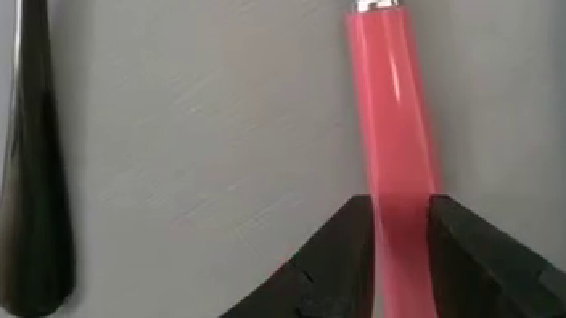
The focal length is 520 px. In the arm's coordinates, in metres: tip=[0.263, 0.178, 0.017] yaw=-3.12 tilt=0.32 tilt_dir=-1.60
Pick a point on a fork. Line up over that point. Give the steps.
Fork: at (388, 108)
Where the gripper would land: (400, 212)
Error right in the picture ≈ -0.003 m
Error up in the picture ≈ 0.023 m
Picture right, in the arm's axes = (cos(yaw), sin(yaw)) = (cos(-3.12), sin(-3.12)) = (-1.000, -0.022)
Picture up, in the arm's axes = (-sin(yaw), cos(yaw)) = (0.022, -1.000)
Move = error right × picture right + error up × picture up = -0.003 × (-1.000, -0.022) + 0.023 × (0.022, -1.000) = (0.004, -0.023) m
New position = tip + move = (0.263, 0.178) + (0.004, -0.023) = (0.267, 0.155) m
Distance to move = √(0.004² + (-0.023)²) = 0.023 m
Already lined up (within 0.02 m)? 0.023 ≥ 0.02, so no
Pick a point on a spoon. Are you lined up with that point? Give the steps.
Spoon: at (31, 89)
Where the gripper would land: (400, 212)
Error right in the picture ≈ -0.084 m
Error up in the picture ≈ 0.028 m
Picture right, in the arm's axes = (cos(yaw), sin(yaw)) = (cos(-3.12), sin(-3.12)) = (-1.000, -0.022)
Picture up, in the arm's axes = (-sin(yaw), cos(yaw)) = (0.022, -1.000)
Move = error right × picture right + error up × picture up = -0.084 × (-1.000, -0.022) + 0.028 × (0.022, -1.000) = (0.085, -0.026) m
New position = tip + move = (0.263, 0.178) + (0.085, -0.026) = (0.348, 0.152) m
Distance to move = √(0.085² + (-0.026)²) = 0.089 m
Lined up (within 0.02 m)? 0.089 ≥ 0.02, so no
